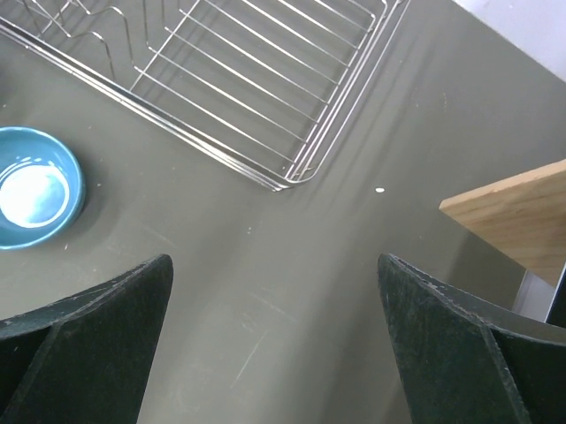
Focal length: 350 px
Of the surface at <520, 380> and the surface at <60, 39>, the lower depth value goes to the surface at <520, 380>.
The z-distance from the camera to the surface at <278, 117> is 42.4 centimeters.
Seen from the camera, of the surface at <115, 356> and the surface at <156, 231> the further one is the surface at <156, 231>.
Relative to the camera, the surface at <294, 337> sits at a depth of 38.3 centimeters.
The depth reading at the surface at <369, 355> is 39.6 centimeters.
